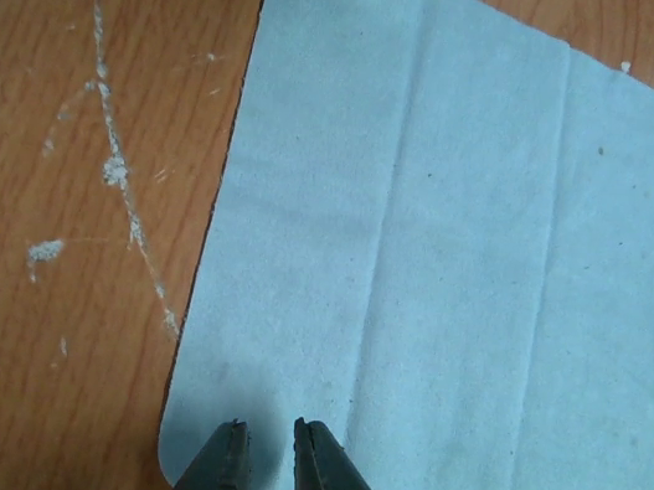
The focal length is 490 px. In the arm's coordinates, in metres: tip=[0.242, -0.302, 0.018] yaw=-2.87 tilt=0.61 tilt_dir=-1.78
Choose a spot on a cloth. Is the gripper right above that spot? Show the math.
Cloth: pixel (431, 279)
Spot straight below the gripper: (258, 441)
Gap right in the image ≈ 0.044 m
Gap up in the image ≈ 0.035 m
Image right, in the arm's axes = (cos(yaw), sin(yaw)) = (cos(-2.87), sin(-2.87)) = (-0.963, -0.268)
Image up, in the arm's axes = (-sin(yaw), cos(yaw)) = (0.268, -0.963)
Move = gap right × image right + gap up × image up = 0.044 × (-0.963, -0.268) + 0.035 × (0.268, -0.963) = (-0.033, -0.045) m
Goal = tip + move = (0.242, -0.302) + (-0.033, -0.045) = (0.209, -0.347) m
Length of the move = √((-0.033)² + (-0.045)²) = 0.056 m
Lined up (within 0.02 m)? 0.056 ≥ 0.02, so no
